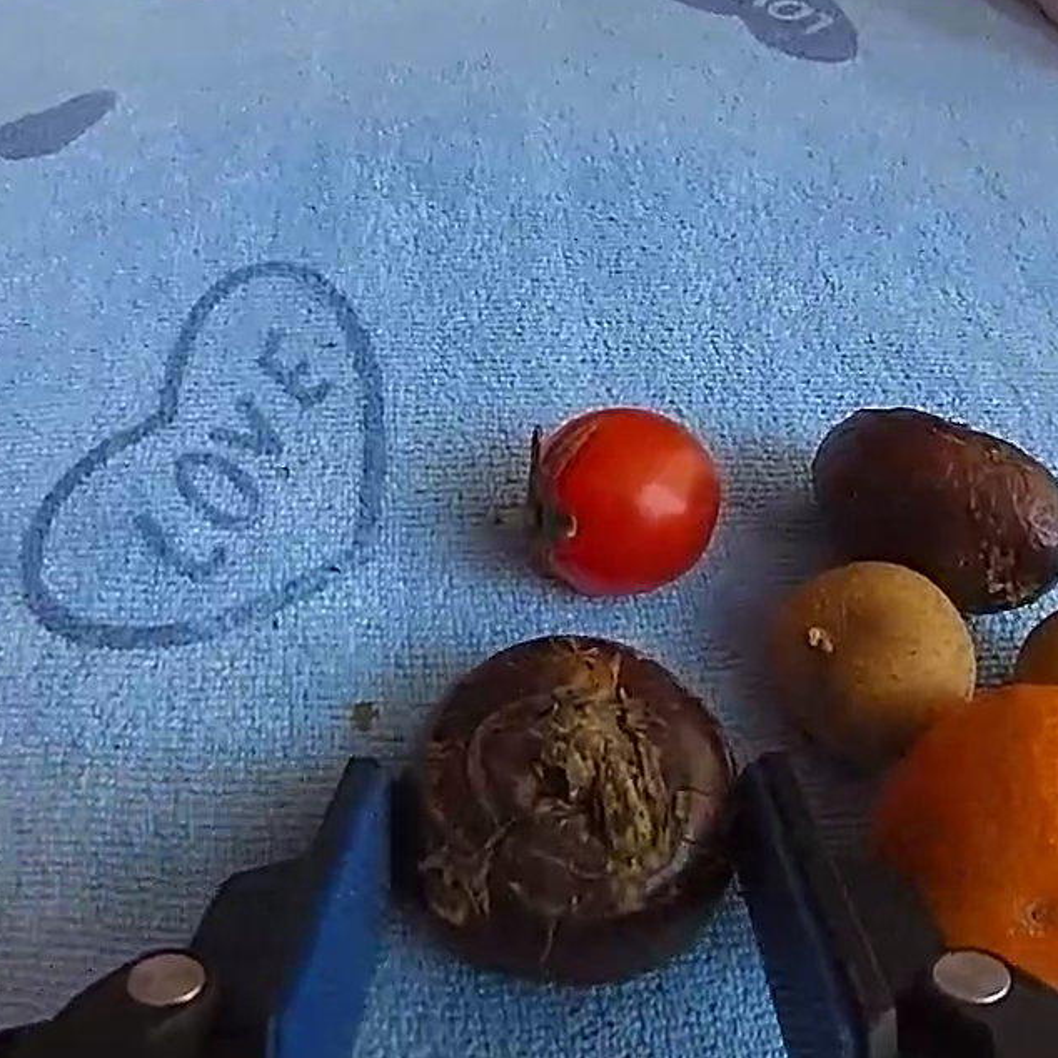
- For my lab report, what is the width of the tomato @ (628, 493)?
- 2.7 cm
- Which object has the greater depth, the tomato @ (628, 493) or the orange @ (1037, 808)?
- the tomato
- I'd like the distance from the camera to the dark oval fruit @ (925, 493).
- 13.4 cm
